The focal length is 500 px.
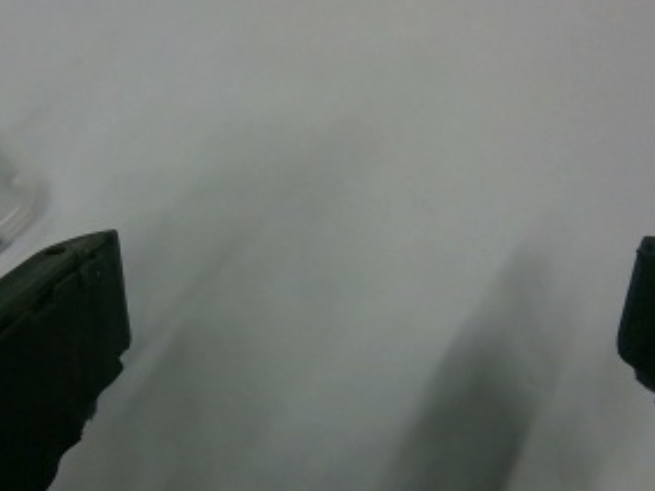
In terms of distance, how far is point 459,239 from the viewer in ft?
0.420

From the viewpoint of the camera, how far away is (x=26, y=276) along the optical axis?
69 mm

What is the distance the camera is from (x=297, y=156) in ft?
0.431

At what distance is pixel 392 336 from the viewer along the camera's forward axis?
11.6 cm

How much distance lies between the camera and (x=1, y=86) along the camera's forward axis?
0.129 m

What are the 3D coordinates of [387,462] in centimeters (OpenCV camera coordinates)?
(1.3, 4.5, 10.6)

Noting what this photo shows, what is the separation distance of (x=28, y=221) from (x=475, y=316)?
0.352ft

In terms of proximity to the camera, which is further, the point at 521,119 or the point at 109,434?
the point at 521,119

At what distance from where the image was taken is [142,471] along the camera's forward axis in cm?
10.0

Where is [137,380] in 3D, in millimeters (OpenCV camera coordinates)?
(-40, 28, 106)

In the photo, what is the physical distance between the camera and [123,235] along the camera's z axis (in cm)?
11.8

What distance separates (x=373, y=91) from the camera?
143 millimetres

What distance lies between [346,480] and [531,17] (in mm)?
150

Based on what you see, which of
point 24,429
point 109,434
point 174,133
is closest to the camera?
point 24,429

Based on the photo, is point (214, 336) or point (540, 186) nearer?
point (214, 336)

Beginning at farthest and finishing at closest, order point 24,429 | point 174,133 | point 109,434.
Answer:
1. point 174,133
2. point 109,434
3. point 24,429

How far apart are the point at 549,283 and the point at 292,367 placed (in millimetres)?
67

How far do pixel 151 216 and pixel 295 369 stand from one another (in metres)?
0.050

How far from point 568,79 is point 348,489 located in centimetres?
13.3

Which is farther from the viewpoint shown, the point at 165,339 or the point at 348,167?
the point at 348,167

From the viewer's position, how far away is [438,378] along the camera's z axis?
0.374 ft

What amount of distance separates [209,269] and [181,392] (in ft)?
0.091

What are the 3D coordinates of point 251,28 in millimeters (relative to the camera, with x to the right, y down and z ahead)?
(-22, -64, 146)
